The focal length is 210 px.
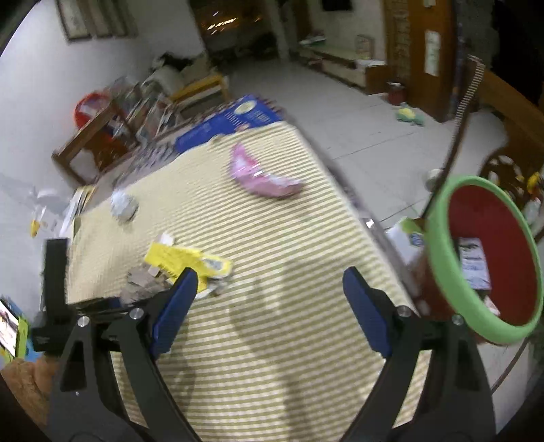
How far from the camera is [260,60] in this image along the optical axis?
152.91 inches

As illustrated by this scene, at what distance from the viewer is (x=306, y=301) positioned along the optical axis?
21.9cm

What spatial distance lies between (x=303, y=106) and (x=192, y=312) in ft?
7.24

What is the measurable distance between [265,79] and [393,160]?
2475 millimetres

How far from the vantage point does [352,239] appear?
24.7 centimetres

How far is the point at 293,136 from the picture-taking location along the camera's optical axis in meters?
0.40

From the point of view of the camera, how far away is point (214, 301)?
24.1cm

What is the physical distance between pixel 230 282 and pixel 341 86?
2.76m

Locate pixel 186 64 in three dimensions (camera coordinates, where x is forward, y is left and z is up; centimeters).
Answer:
(243.0, 129.9, 230.7)

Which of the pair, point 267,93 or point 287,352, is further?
point 267,93

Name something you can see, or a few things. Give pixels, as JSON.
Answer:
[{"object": "bin", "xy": [483, 258]}]

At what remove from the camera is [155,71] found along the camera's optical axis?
195.4 centimetres

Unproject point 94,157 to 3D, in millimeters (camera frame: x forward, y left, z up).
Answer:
(688, 819, 260)

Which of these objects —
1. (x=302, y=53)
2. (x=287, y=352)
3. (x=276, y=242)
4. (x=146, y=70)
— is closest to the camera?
(x=287, y=352)

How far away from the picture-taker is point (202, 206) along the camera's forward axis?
342 millimetres

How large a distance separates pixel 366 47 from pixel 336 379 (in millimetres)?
3029

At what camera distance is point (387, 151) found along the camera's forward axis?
1.36 metres

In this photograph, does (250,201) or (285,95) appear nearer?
(250,201)
